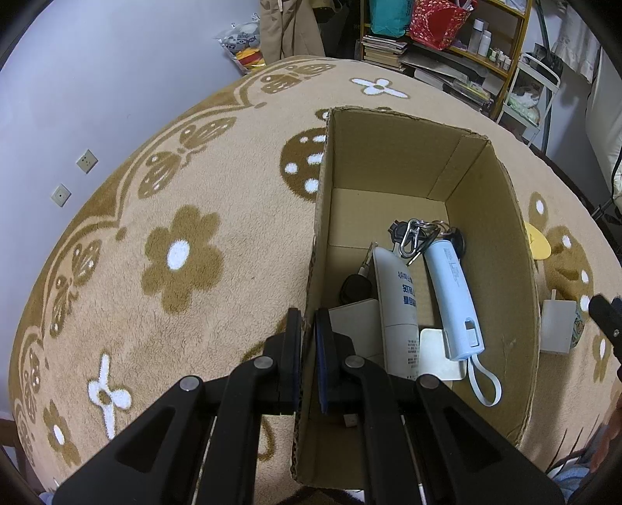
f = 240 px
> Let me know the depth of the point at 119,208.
29cm.
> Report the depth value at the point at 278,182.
27cm.
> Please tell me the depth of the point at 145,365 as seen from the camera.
19cm.
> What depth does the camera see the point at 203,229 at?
25cm.
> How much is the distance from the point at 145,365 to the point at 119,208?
25cm.
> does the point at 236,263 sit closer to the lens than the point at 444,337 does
No.
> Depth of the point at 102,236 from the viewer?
27cm.
